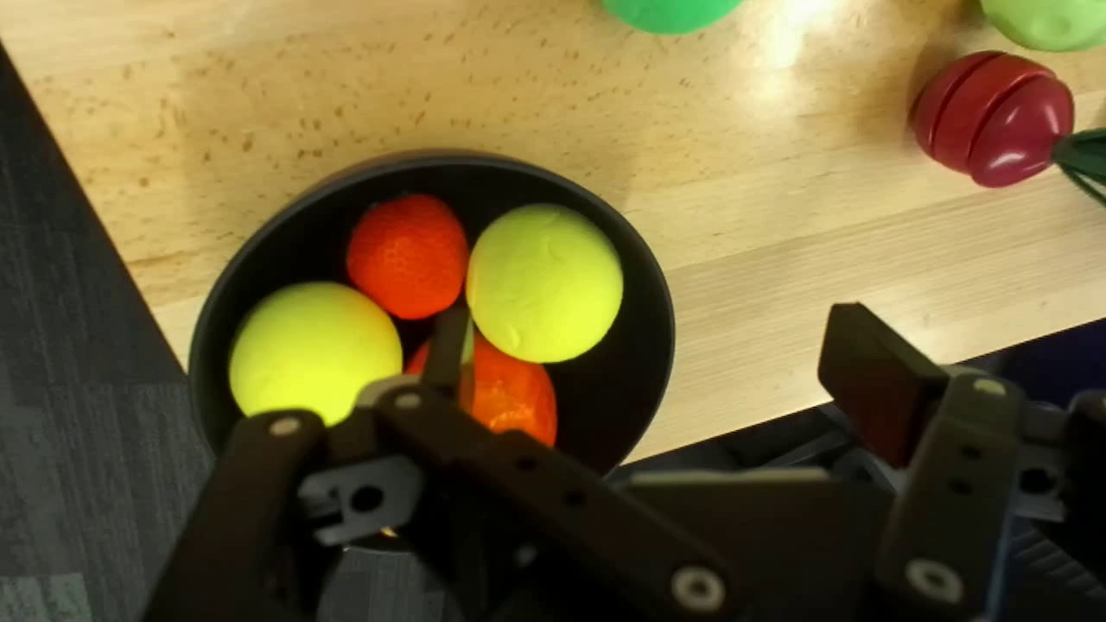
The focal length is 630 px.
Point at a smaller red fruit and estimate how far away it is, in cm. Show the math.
Pixel: (407, 255)
Edges: (363, 215), (459, 293)
Span in the image = √((459 - 363)² + (293 - 215)²) = 124 px
Physical span ≈ 4.4 cm
Distance from the camera = focal length × physical span / span in the image = 630 × 4.4 / 124 = 22.4 cm
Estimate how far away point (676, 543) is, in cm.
7.3
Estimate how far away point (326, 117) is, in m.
0.231
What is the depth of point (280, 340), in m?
0.208
